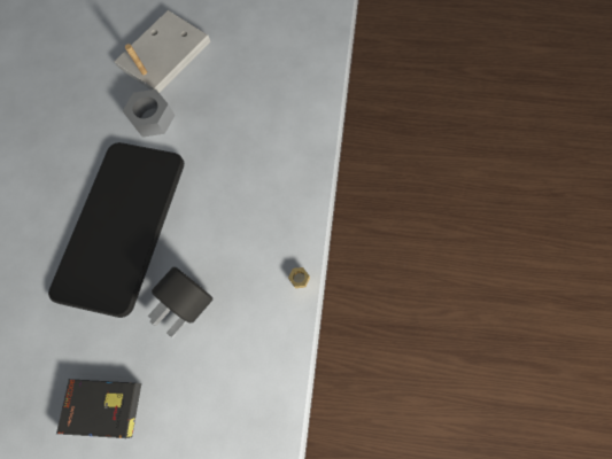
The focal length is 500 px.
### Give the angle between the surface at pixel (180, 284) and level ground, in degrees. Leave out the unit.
1

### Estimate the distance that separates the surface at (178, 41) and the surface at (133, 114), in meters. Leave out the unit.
0.097

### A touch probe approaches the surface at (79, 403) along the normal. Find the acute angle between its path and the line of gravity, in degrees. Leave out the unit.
0

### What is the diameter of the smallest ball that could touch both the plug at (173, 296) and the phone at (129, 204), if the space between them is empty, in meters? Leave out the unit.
0.020

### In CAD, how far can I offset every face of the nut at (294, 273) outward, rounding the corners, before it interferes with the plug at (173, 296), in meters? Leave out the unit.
0.065

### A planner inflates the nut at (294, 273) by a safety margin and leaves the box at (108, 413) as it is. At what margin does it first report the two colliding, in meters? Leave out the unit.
0.146

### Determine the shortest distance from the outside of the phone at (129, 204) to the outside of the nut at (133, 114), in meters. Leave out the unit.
0.012

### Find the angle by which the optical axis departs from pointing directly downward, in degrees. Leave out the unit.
20

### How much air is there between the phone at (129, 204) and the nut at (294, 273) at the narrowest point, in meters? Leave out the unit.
0.125

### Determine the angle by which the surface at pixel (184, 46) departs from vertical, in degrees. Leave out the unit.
90

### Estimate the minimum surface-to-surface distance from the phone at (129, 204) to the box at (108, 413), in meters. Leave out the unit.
0.052

